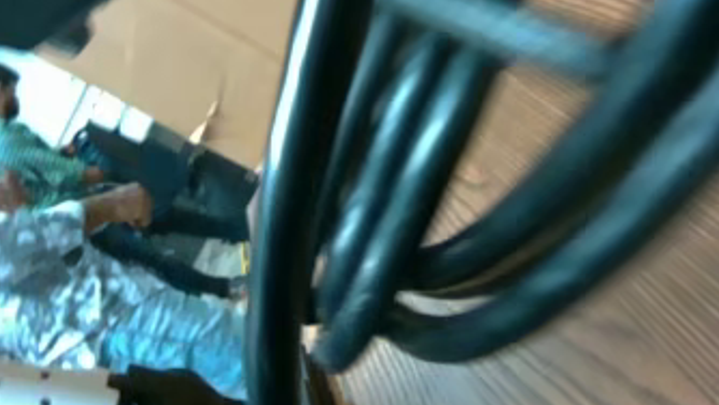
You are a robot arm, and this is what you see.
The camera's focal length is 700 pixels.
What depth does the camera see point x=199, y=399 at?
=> 15.4 inches
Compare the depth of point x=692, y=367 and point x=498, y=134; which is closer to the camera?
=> Point x=692, y=367
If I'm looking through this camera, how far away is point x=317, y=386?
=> 21.2 inches
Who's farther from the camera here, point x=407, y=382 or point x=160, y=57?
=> Point x=160, y=57
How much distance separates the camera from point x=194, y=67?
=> 34.5 inches
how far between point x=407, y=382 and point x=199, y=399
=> 5.6 inches
